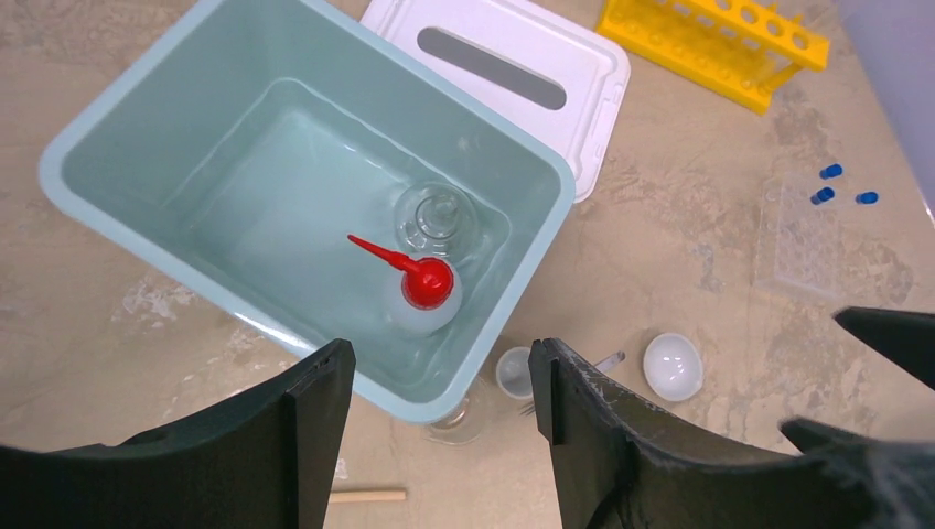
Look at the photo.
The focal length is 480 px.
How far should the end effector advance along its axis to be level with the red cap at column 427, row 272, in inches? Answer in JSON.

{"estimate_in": 4.7}

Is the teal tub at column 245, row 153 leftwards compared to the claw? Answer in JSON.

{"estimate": true}

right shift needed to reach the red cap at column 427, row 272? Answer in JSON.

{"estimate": false}

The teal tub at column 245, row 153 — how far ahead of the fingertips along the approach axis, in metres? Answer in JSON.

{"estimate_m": 0.292}

